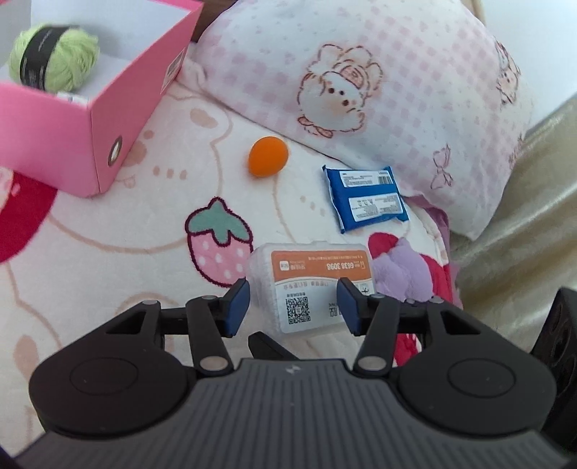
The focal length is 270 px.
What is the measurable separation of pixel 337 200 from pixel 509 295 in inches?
21.33

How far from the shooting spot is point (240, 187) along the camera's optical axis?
0.867 ft

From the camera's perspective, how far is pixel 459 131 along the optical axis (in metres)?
0.364

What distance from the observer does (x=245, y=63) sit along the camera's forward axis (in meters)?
0.271

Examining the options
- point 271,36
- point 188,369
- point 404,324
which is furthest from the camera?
point 271,36

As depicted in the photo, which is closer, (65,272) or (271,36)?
(65,272)

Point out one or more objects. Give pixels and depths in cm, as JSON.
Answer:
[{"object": "sponge", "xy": [268, 157], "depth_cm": 26.7}, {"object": "pillow", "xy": [414, 90], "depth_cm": 32.7}, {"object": "blanket", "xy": [108, 253], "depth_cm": 17.2}, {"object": "wipes packet", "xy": [367, 197], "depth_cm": 33.5}]

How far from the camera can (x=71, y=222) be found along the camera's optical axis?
0.163m

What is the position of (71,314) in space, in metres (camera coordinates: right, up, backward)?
(-0.156, -0.065, -0.134)

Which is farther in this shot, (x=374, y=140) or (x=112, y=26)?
(x=374, y=140)

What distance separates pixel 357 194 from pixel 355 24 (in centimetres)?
22.9

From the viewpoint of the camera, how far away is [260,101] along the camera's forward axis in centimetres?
30.0

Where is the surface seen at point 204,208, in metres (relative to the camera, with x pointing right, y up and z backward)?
(-0.079, 0.013, -0.234)

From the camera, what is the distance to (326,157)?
0.355 meters

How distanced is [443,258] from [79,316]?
46.9cm

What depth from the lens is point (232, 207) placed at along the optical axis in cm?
25.0

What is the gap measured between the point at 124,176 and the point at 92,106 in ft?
0.373

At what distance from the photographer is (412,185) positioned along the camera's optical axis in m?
0.400
